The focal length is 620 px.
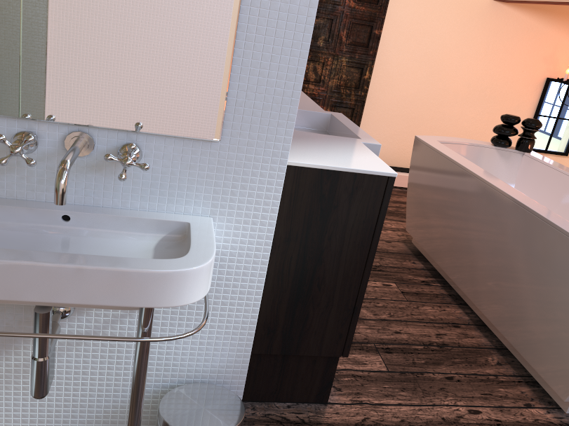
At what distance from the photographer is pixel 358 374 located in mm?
2351

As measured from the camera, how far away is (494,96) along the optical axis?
204 inches

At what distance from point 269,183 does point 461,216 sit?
180 centimetres

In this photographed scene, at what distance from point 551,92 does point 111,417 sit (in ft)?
15.5

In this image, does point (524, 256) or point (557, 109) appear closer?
point (524, 256)

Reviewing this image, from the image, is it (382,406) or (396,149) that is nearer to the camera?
(382,406)

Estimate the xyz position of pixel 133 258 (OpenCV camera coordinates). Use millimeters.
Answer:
(-291, 89, 1210)

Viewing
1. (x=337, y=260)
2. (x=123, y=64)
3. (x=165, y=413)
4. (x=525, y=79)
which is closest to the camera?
(x=123, y=64)

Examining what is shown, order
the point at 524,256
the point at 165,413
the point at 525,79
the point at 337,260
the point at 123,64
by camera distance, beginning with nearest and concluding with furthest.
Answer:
the point at 123,64
the point at 165,413
the point at 337,260
the point at 524,256
the point at 525,79

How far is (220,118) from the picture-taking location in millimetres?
1406

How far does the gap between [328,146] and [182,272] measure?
0.96 m

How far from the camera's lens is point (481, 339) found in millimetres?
2768

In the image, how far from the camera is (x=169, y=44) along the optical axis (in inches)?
52.5

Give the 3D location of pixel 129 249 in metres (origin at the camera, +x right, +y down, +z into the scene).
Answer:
(-0.35, 0.08, 1.40)

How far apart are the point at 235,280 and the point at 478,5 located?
4.11 metres

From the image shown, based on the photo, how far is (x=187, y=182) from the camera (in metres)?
1.47

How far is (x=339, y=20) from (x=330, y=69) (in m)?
0.36

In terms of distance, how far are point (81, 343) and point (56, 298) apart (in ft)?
1.58

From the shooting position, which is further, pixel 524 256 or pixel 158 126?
pixel 524 256

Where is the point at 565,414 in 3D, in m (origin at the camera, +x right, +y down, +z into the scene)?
(1.06, 0.76, 2.30)

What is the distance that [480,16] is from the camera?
4.92m

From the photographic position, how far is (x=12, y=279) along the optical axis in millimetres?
1141

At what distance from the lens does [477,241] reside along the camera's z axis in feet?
9.42
